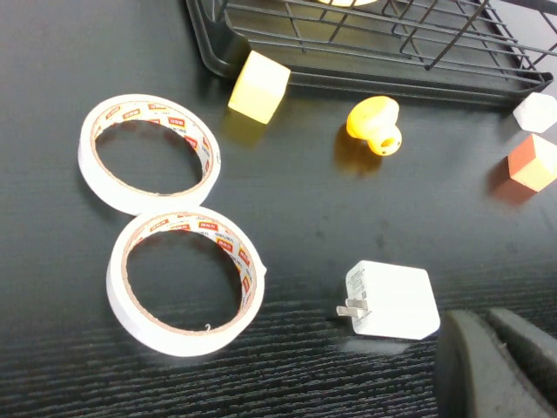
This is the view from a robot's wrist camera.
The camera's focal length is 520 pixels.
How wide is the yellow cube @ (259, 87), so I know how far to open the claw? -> 4.0 cm
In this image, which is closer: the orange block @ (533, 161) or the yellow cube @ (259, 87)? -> the yellow cube
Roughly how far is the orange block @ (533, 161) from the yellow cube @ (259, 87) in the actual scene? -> 30.4 cm
